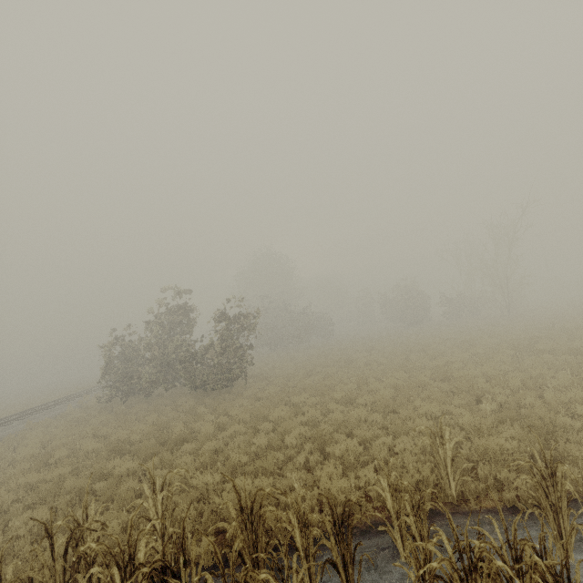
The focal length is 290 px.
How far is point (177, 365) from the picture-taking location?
1820 centimetres

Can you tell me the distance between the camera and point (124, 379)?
1897 cm

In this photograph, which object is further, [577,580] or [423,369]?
[423,369]

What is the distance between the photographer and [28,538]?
231 inches

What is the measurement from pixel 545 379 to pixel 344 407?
22.3 feet

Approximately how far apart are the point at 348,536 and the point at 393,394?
821 cm

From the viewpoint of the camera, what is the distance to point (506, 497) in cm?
495

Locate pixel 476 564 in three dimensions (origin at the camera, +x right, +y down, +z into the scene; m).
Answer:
(1.69, 2.49, 2.66)

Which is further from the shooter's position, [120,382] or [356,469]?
[120,382]

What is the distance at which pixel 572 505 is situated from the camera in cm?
477

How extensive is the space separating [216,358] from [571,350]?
16.2m

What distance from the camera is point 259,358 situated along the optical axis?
31812 mm

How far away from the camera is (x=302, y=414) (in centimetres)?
1128

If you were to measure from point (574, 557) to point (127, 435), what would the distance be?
12.7 metres

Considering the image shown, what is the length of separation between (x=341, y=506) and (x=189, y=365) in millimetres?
13192

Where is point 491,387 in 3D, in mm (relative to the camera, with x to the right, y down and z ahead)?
(6522, 3135, 9508)

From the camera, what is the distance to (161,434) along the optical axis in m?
10.3

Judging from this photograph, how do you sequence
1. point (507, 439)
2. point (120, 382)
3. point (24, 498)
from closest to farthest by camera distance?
point (507, 439), point (24, 498), point (120, 382)

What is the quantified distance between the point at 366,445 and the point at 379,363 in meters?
9.71

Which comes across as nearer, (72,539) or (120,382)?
(72,539)

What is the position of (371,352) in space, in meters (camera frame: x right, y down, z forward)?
(6.22, 4.72, 22.73)

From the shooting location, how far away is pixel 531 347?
15.2 m

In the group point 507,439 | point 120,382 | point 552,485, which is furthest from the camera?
point 120,382
